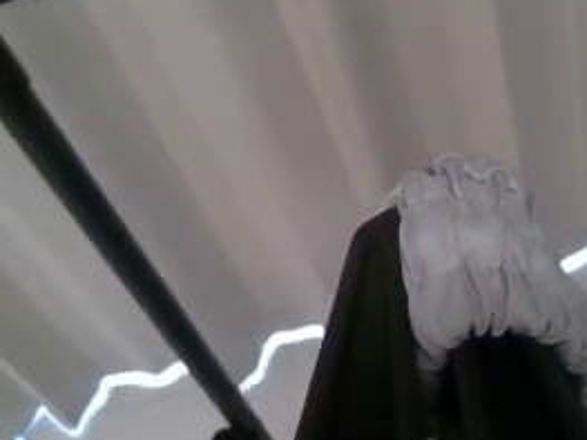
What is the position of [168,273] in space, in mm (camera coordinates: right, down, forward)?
(-220, 98, 1306)

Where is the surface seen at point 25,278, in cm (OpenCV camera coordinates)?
(-50.4, 11.3, 140.1)

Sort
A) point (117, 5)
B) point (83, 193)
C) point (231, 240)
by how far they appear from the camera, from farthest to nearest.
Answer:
point (231, 240) > point (117, 5) > point (83, 193)

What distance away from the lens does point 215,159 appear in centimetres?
122.9

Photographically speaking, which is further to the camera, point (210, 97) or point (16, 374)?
point (16, 374)

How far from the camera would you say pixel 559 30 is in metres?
1.080

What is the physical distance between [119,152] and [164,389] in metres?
0.626

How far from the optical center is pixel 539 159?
1248 millimetres

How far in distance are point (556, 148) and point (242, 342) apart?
28.42 inches

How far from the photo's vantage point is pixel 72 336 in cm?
152.2

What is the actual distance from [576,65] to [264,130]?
510 millimetres

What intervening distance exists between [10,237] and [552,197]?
99.1 cm

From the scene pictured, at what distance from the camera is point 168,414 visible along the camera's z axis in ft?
4.992

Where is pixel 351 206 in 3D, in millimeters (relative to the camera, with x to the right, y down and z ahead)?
(107, -22, 1300)

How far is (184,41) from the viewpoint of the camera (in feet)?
3.532

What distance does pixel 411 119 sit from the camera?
1.196m

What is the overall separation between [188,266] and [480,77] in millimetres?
612

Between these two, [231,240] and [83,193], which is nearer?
[83,193]

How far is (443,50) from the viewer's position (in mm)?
1110

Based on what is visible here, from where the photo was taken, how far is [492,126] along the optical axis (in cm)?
120.1

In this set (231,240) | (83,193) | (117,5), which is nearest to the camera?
(83,193)

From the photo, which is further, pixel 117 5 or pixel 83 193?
pixel 117 5

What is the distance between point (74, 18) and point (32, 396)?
2.926 feet
